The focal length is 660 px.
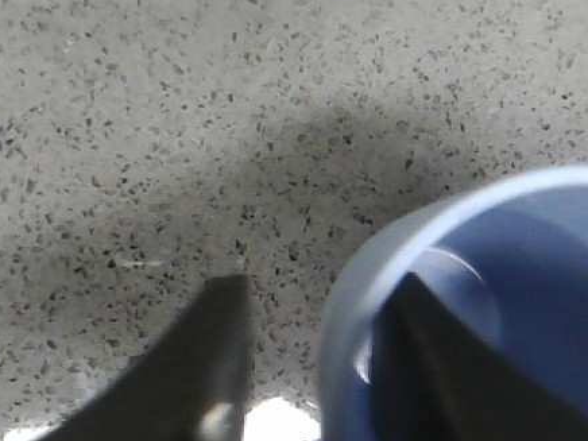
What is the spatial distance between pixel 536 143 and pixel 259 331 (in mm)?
103

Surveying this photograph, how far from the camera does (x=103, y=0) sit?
0.189 m

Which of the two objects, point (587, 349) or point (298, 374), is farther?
point (298, 374)

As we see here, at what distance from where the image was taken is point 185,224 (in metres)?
0.191

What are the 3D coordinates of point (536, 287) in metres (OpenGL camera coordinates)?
(0.063, -0.017, -0.174)

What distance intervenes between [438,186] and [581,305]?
0.058 meters

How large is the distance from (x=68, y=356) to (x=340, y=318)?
10.3 centimetres

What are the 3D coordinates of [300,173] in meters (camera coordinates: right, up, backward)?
(0.002, 0.014, -0.196)

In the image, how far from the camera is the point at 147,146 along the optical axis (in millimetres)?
190

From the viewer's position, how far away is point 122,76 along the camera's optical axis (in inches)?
7.45

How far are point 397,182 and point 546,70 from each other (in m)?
0.062

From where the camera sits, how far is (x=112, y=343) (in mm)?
187

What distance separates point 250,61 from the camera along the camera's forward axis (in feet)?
0.639

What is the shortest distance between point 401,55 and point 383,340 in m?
0.115

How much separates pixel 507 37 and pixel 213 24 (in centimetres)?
9.3

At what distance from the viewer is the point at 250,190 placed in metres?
0.194

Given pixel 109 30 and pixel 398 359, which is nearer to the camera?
pixel 398 359

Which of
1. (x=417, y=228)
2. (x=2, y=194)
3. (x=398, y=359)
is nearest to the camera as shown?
(x=398, y=359)

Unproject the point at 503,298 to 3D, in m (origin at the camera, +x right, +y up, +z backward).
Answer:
(0.060, -0.022, -0.190)

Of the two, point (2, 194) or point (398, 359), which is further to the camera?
point (2, 194)

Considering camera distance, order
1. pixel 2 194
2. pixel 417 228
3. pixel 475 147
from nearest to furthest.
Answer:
1. pixel 417 228
2. pixel 2 194
3. pixel 475 147

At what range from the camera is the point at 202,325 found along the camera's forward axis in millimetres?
101

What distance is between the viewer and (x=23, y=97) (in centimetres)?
18.5
